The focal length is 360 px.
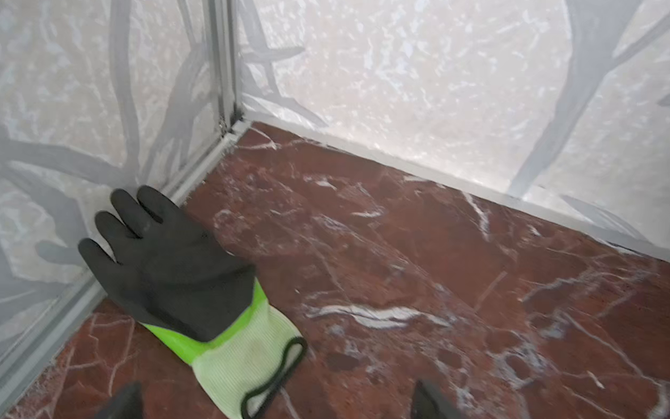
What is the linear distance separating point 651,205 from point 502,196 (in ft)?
0.44

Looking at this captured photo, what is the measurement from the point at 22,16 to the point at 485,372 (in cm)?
43.4

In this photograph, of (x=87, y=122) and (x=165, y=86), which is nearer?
(x=87, y=122)

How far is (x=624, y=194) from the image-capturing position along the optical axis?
44.0cm

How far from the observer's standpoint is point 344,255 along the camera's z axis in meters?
0.36

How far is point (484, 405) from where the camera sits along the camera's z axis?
29.9cm

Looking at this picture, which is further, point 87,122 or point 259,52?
point 259,52

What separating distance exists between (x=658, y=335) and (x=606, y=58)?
231 millimetres

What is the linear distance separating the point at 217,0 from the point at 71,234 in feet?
0.96

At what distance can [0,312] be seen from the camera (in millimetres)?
272

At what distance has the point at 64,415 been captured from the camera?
0.23 m

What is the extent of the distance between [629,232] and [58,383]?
58.4 cm

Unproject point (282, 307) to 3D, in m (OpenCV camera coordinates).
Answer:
(-0.049, 0.081, 0.316)

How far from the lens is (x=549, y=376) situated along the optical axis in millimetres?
323

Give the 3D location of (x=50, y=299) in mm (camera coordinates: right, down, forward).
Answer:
(-285, 85, 320)

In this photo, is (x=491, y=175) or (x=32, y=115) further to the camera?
(x=491, y=175)

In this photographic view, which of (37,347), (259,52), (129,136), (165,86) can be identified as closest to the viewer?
(37,347)

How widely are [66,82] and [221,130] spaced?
22.9cm

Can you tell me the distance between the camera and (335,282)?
1.124 feet

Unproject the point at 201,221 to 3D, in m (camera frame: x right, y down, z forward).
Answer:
(-0.142, 0.012, 0.359)

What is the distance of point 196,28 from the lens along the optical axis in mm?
404

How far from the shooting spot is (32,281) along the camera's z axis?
0.964 feet

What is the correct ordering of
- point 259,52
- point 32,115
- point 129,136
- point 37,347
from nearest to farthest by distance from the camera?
1. point 32,115
2. point 37,347
3. point 129,136
4. point 259,52
